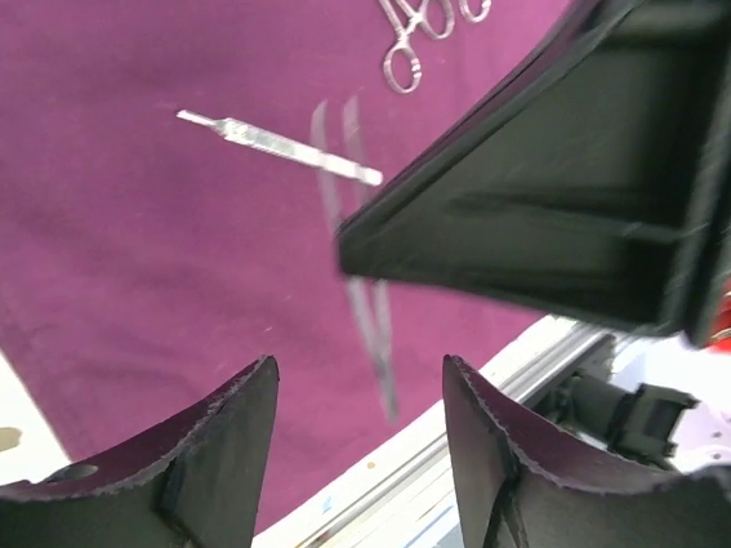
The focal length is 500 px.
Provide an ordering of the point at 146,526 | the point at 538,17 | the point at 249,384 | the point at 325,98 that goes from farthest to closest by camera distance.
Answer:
the point at 538,17 > the point at 325,98 > the point at 249,384 > the point at 146,526

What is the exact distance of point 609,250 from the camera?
0.355ft

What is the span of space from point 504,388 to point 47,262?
0.40 metres

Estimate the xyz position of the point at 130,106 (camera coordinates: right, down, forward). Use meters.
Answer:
(-0.098, -0.070, 0.214)

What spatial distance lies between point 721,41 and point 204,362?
249 mm

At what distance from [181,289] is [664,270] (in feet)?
0.69

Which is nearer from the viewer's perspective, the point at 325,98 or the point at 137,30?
the point at 137,30

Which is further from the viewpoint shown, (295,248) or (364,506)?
(364,506)

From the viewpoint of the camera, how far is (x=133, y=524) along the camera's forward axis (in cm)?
6.2

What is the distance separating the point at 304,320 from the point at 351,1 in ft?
0.58

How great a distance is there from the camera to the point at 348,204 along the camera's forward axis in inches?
11.84

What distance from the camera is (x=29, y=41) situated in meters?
0.19

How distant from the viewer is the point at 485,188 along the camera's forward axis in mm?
111

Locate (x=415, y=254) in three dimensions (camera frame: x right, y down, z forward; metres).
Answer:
(0.013, -0.005, 0.124)

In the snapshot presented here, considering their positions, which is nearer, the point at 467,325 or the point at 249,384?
the point at 249,384

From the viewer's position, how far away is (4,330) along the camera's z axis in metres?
0.21

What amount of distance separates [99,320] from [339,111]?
161 millimetres

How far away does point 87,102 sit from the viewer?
20.4cm

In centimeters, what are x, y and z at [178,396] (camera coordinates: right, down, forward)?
(-9.6, 6.3, 26.0)

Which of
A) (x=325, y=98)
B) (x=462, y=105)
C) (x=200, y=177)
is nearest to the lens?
(x=200, y=177)

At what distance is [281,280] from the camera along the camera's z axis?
0.929 ft

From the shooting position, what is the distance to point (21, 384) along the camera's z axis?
0.712ft

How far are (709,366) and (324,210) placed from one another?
701 mm
